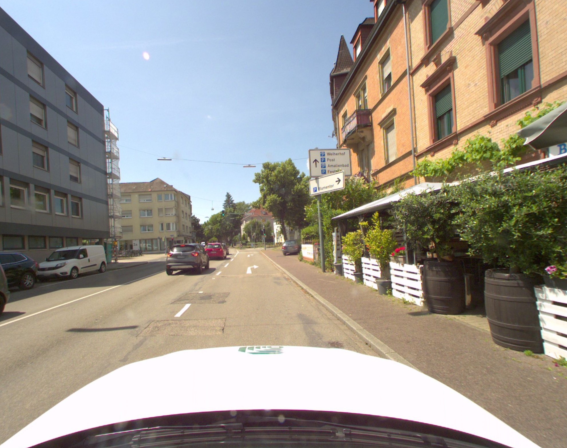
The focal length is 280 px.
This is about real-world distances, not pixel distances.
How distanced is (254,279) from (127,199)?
165 feet

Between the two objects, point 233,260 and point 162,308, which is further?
point 233,260

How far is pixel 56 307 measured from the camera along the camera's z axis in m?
6.56

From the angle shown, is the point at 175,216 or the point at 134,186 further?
the point at 134,186

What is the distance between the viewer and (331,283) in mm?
9213

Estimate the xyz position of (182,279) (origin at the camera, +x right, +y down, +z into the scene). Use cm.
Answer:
(-457, 244, 1198)

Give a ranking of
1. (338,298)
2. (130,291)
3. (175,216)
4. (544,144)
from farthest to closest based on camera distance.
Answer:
(175,216) → (130,291) → (338,298) → (544,144)

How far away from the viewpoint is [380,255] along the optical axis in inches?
279

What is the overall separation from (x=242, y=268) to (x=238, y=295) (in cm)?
865

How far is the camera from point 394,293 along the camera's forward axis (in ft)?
22.3

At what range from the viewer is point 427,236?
5.13m

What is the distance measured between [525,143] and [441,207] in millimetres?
1455

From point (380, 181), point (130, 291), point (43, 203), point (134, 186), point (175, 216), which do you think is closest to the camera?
point (130, 291)

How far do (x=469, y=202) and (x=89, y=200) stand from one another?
25527mm

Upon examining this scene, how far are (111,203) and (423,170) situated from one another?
25412 mm

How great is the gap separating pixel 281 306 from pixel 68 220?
772 inches

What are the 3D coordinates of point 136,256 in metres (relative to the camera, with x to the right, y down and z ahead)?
(-21.24, 4.65, 37.78)

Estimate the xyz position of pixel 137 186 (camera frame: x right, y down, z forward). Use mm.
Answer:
(-31037, -7764, 56500)

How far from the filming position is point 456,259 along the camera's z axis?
545 cm

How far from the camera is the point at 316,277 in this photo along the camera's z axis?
35.3ft

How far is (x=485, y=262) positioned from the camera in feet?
12.8

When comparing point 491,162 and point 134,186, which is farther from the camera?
point 134,186

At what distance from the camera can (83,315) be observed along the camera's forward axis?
5753mm
